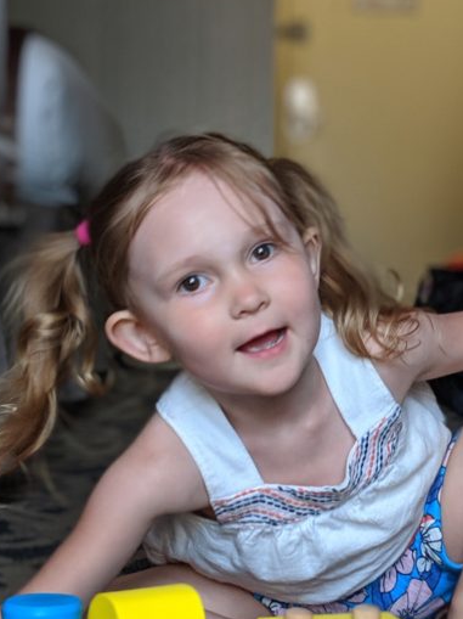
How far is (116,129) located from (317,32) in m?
2.18

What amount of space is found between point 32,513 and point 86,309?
759 millimetres

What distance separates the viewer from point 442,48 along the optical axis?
5156 millimetres

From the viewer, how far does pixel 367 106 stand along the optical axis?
5211 millimetres

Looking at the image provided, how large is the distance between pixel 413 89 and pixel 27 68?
9.81 ft

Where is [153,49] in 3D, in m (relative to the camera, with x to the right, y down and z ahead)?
(-0.24, -0.80, 3.76)

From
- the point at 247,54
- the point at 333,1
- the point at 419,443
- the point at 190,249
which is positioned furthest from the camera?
the point at 333,1

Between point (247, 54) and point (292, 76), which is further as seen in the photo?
point (292, 76)

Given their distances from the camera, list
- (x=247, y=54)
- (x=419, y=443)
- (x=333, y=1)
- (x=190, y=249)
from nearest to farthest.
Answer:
(x=190, y=249) → (x=419, y=443) → (x=247, y=54) → (x=333, y=1)

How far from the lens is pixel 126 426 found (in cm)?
250

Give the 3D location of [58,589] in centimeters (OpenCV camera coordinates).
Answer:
(-12, 20, 87)

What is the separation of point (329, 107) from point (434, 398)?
13.7 ft

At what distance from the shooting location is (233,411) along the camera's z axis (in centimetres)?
100

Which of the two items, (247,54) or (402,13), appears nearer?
(247,54)

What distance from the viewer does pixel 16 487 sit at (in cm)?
193

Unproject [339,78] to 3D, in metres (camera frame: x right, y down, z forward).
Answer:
(0.47, -0.99, 5.19)

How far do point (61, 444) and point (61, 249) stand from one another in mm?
1294

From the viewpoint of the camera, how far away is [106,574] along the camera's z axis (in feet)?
2.94

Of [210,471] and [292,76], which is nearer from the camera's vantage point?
[210,471]

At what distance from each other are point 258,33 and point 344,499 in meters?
2.91

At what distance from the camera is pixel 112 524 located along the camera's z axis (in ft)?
2.97

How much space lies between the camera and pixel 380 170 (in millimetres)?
5249

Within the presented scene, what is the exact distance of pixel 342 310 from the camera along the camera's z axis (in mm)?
1053
